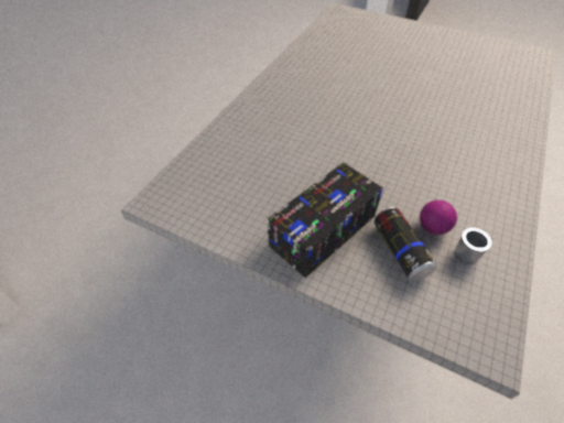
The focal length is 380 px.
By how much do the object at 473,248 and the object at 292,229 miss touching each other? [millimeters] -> 154 millimetres
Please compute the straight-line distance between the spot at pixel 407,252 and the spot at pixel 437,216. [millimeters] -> 98 millimetres
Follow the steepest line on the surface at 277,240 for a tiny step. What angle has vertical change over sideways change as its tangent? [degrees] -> 90°
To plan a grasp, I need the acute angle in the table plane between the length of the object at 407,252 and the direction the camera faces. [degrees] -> 19°
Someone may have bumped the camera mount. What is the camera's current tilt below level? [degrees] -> 50°
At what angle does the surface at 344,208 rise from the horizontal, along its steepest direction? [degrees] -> 0°
